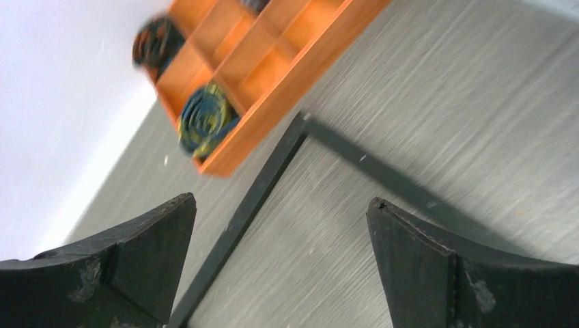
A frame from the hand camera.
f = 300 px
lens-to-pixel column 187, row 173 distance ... 43.3 cm
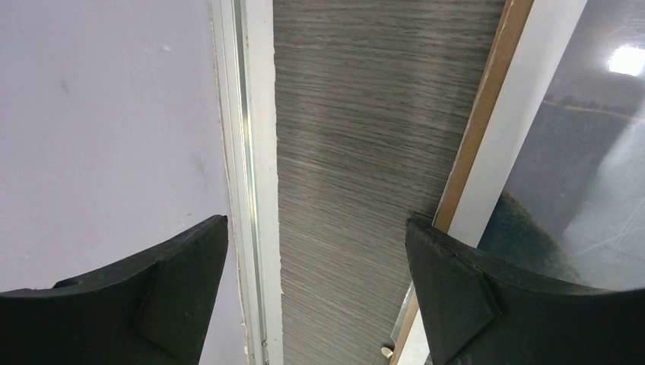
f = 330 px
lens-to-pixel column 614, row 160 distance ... 10.2 cm
